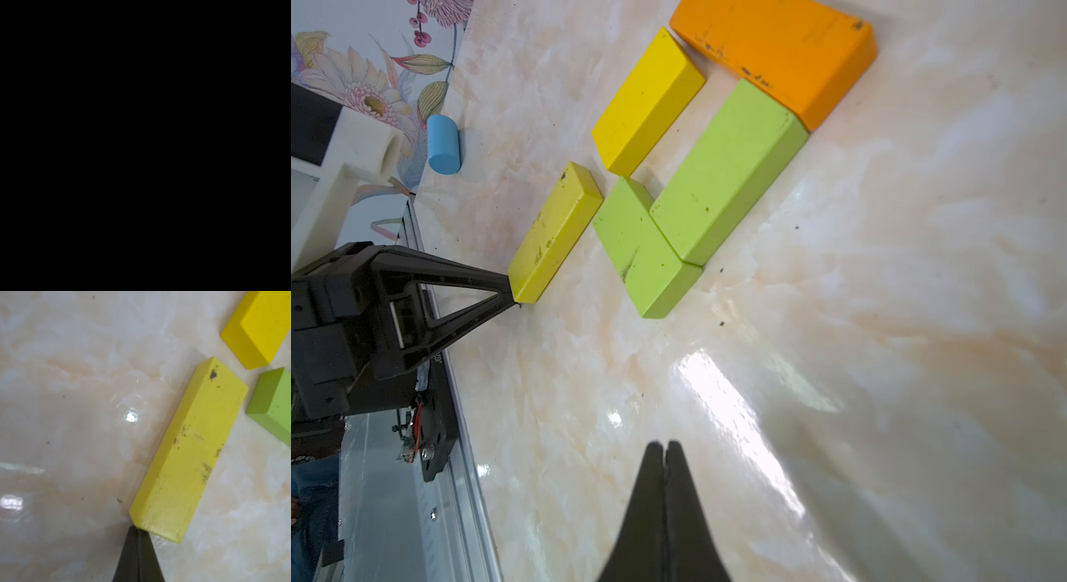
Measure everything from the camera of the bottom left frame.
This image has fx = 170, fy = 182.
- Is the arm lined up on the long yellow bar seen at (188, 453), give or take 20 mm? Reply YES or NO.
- NO
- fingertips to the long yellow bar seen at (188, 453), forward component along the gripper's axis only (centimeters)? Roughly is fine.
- 1 cm
